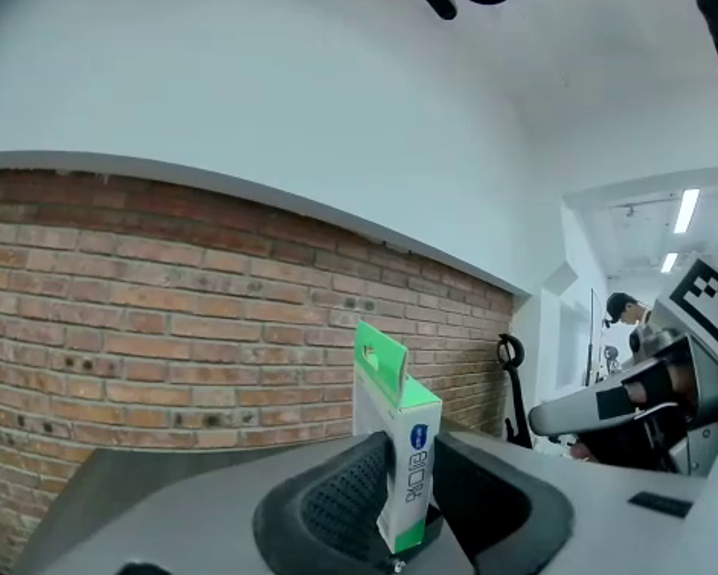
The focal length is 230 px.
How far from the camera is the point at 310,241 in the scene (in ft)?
2.356

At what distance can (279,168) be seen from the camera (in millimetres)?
555

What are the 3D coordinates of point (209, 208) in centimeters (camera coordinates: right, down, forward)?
(-41.0, -22.1, 59.4)

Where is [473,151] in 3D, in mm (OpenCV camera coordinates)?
(530, -697, 983)

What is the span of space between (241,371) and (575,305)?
2.613m

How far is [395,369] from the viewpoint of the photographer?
0.095m

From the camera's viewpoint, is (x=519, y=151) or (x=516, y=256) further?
(x=519, y=151)

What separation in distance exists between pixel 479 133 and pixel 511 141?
0.500 m

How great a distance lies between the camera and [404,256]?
885 millimetres

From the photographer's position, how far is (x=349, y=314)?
0.748 metres

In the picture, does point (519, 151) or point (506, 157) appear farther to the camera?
point (519, 151)

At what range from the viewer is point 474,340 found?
104.0cm

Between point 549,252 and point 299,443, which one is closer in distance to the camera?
point 299,443

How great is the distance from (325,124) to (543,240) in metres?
1.363

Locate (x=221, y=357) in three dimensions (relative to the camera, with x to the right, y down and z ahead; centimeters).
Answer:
(-36.3, 17.0, 55.9)

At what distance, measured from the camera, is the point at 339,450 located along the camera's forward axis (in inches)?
3.21

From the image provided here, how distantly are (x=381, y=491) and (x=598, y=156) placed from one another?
80.40 inches

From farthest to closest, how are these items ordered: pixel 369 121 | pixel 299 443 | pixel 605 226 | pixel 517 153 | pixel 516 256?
pixel 605 226
pixel 517 153
pixel 516 256
pixel 369 121
pixel 299 443

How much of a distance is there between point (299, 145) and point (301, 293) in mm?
405

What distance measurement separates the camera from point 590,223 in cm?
226.0

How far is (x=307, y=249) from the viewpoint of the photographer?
711 millimetres

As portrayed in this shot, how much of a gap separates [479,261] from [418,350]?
1.518 feet

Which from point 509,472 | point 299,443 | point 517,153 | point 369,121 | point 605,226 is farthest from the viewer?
point 605,226
